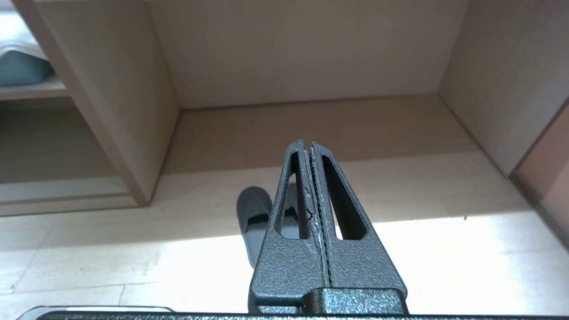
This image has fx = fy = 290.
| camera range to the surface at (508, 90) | 905 mm |
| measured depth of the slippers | 858 mm |
